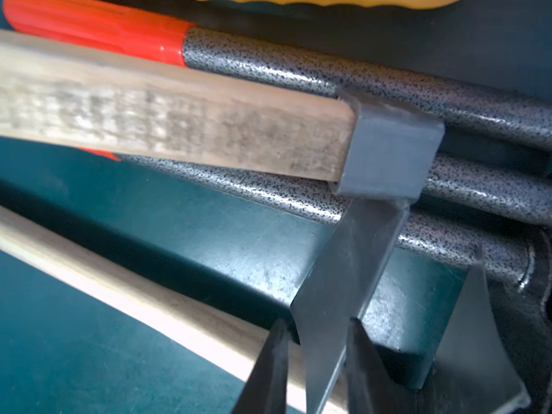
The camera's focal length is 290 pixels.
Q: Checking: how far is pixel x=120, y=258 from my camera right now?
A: 21.8 centimetres
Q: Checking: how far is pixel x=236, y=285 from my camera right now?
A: 20.2 centimetres
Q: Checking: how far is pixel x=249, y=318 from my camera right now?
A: 20.5 centimetres
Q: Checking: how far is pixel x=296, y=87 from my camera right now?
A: 14.4 centimetres
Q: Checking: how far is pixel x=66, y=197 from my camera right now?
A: 21.8 centimetres
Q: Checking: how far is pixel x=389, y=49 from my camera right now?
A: 15.0 centimetres
